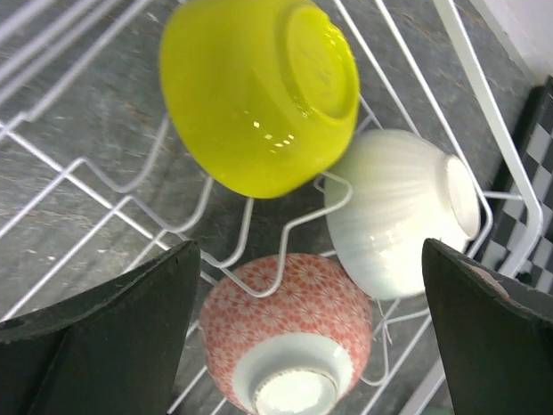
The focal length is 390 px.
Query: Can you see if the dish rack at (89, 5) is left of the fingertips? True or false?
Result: True.
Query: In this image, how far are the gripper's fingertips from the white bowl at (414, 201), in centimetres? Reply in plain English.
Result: roughly 9.5 centimeters
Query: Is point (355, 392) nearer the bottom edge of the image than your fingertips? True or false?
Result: True.
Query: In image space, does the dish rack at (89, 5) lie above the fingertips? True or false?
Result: True.
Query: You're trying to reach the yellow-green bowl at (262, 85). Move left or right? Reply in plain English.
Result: Should be left.
